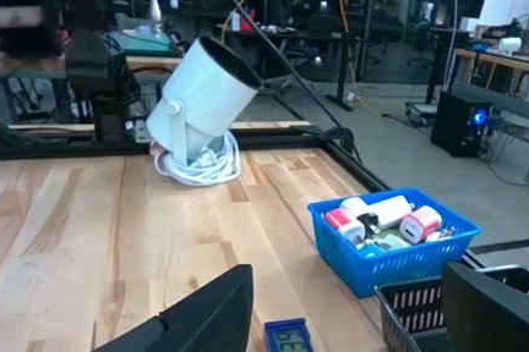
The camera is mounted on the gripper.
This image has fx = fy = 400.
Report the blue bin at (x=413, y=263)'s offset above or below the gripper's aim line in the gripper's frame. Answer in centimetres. down 11.8
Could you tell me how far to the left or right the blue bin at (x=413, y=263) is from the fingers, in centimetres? right 8.0
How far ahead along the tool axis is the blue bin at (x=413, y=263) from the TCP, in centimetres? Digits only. 24.8
